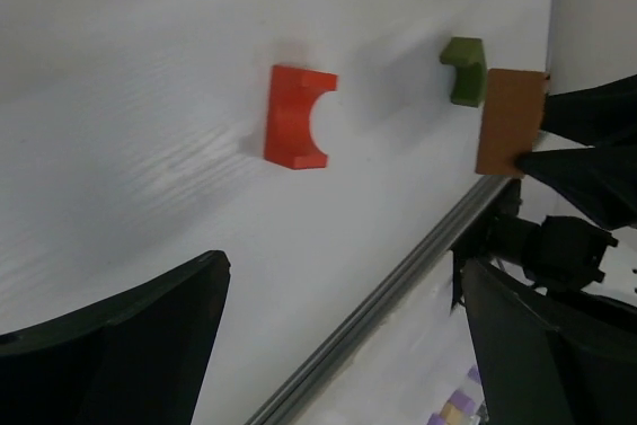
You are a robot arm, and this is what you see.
For the brown block located at (512, 117) to be centred across the width of the image, it must move to the left.
The side of the image the red notched wood block located at (297, 87) must move toward to reach the brown block located at (512, 117) is the right.
